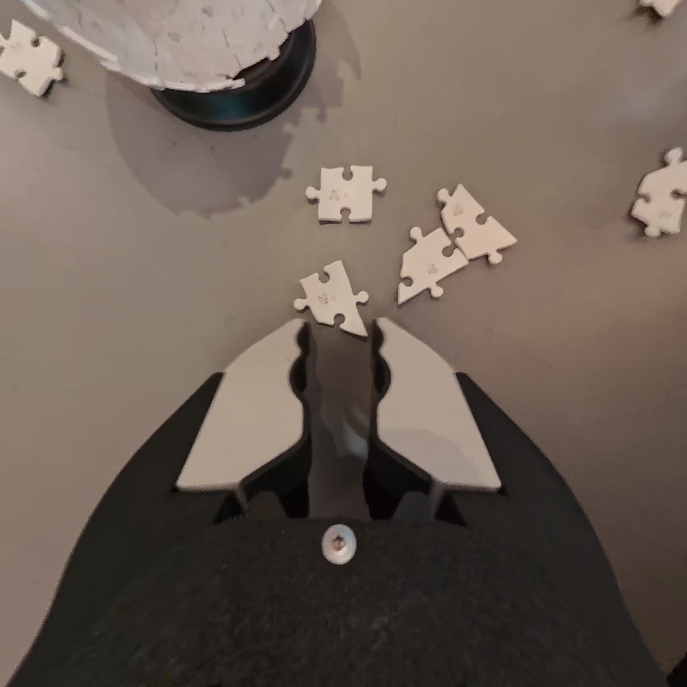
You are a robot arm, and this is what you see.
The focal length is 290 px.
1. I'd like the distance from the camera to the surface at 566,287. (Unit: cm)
around 14.6 cm
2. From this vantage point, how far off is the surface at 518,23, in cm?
around 15.0 cm
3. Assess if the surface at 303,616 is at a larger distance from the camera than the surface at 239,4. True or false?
false
